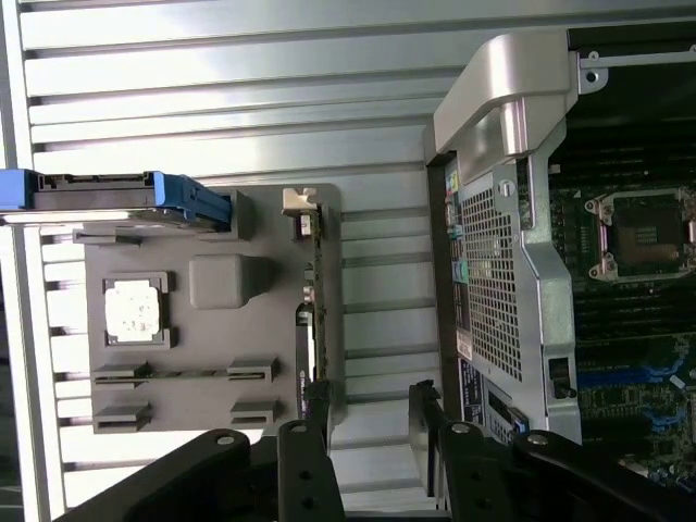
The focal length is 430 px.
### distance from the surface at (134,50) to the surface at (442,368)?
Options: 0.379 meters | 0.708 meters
0.379 meters

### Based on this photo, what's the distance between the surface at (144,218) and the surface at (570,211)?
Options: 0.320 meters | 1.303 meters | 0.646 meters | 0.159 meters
0.320 meters

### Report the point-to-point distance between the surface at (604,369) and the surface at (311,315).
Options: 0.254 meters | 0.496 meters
0.254 meters

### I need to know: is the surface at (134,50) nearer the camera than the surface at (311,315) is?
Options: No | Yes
No

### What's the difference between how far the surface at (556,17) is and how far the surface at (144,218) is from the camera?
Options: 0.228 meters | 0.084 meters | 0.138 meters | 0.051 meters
0.138 meters

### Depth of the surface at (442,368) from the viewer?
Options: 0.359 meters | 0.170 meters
0.359 meters

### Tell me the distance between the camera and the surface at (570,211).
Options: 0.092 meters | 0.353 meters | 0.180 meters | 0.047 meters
0.353 meters

